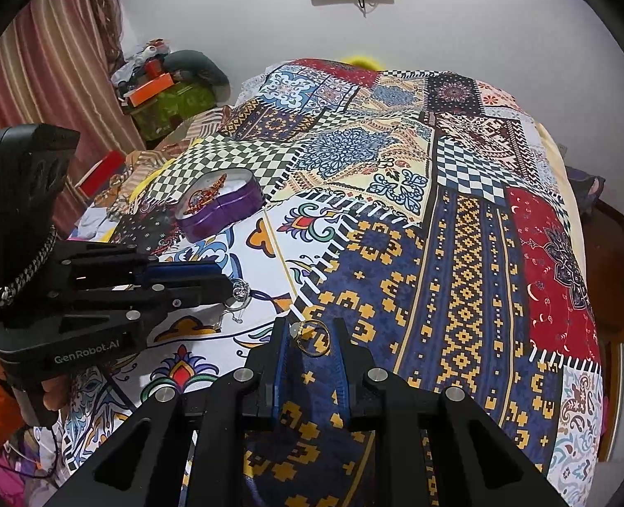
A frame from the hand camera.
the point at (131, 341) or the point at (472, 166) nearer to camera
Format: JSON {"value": "point at (131, 341)"}
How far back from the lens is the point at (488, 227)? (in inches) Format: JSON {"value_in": 7.7}
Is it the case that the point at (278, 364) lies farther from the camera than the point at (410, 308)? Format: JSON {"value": false}
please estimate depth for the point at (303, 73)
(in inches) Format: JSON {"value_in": 20.7}
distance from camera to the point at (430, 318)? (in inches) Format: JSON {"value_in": 5.6}
